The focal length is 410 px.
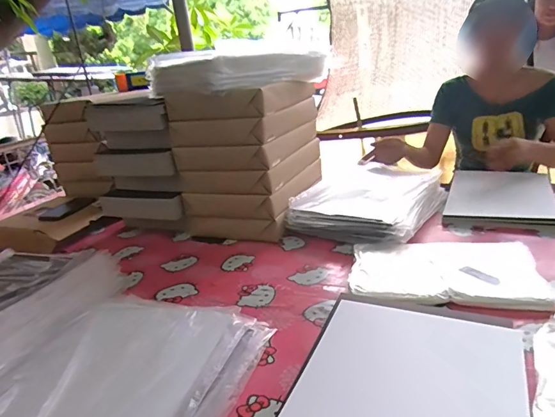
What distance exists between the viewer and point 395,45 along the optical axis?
1869mm

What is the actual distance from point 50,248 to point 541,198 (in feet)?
4.126

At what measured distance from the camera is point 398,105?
75.28 inches

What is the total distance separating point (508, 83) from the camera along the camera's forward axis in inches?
56.25

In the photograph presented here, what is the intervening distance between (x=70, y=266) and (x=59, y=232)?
399 mm

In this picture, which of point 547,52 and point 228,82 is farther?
point 547,52

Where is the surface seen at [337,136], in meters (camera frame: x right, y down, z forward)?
(0.290, -0.345, 1.964)

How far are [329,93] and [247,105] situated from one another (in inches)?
46.07

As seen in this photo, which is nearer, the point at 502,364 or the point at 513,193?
the point at 502,364

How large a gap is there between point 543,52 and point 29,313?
2.060 meters

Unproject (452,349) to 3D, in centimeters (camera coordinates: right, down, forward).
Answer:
(23.2, 18.7, 54.3)

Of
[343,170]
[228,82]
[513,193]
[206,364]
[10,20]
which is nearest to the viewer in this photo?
[206,364]

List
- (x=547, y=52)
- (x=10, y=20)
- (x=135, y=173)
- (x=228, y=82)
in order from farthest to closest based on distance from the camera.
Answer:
(x=10, y=20)
(x=547, y=52)
(x=135, y=173)
(x=228, y=82)

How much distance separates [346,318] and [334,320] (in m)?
0.019

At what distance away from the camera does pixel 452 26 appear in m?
1.744

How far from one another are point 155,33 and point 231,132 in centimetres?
158.8

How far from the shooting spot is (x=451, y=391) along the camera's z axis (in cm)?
49.8

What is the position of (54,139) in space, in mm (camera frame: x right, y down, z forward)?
(-732, -226, 1343)

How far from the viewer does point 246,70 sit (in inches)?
37.75

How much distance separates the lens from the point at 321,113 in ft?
6.608

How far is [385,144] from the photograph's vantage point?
4.356ft

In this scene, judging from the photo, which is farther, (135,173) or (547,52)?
(547,52)

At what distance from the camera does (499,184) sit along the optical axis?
1.061 m
